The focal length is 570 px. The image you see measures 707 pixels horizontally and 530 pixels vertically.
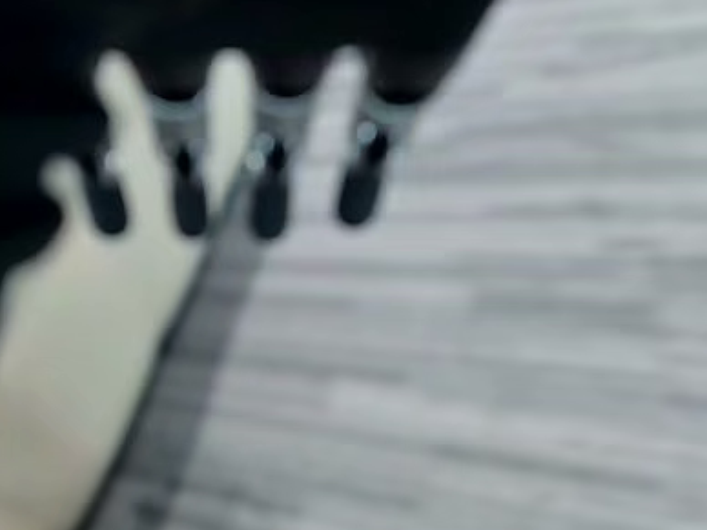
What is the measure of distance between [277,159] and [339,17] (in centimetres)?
5.4

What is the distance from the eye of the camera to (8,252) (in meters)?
0.07

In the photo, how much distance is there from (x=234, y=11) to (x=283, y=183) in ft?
0.20

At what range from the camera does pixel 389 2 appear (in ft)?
0.27

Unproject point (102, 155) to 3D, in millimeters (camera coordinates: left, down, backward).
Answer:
(55, -24, -121)

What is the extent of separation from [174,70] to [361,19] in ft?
0.12

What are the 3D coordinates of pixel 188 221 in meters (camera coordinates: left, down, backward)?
(0.042, -0.011, -0.144)

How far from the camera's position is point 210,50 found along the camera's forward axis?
0.297ft

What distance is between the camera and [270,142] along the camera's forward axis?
0.13 meters

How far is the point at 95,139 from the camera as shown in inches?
2.78

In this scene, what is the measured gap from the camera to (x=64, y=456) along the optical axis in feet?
1.53

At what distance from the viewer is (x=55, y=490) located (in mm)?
457

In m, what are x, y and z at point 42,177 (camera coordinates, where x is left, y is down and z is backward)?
(0.040, -0.012, -0.070)

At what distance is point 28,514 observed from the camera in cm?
43.6

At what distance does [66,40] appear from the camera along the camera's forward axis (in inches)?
2.30
